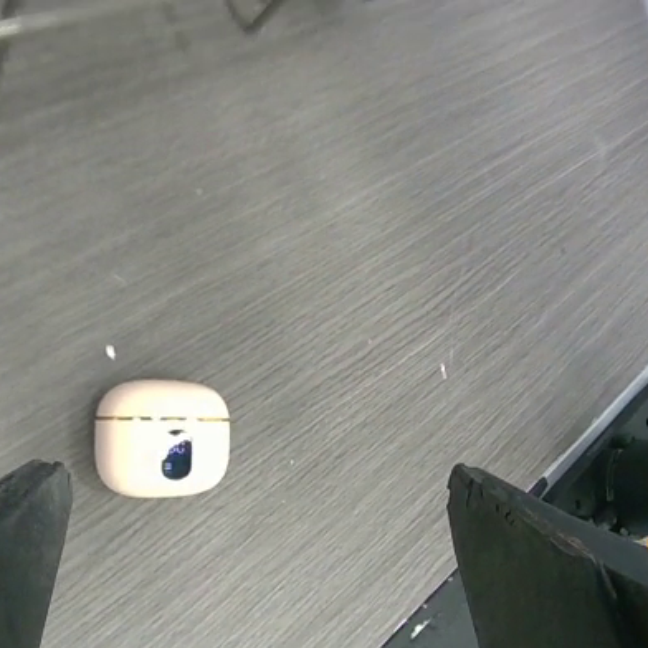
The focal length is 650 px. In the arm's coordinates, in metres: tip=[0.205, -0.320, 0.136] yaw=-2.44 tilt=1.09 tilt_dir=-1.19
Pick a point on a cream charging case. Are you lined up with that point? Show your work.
Cream charging case: at (161, 437)
Going straight down, the gripper lands at: (111, 479)
Error right in the image ≈ 0.014 m
Error up in the image ≈ 0.015 m
Image right, in the arm's axes = (cos(yaw), sin(yaw)) = (cos(-2.44), sin(-2.44)) = (-0.764, -0.645)
Image up, in the arm's axes = (-sin(yaw), cos(yaw)) = (0.645, -0.764)
Move = error right · image right + error up · image up = 0.014 · (-0.764, -0.645) + 0.015 · (0.645, -0.764) = (-0.001, -0.020) m
Goal = tip + move = (0.205, -0.320) + (-0.001, -0.020) = (0.204, -0.340) m
Length of the move = √((-0.001)² + (-0.020)²) = 0.02002 m
Lined up (within 0.02 m)? 0.02002 ≥ 0.02, so no
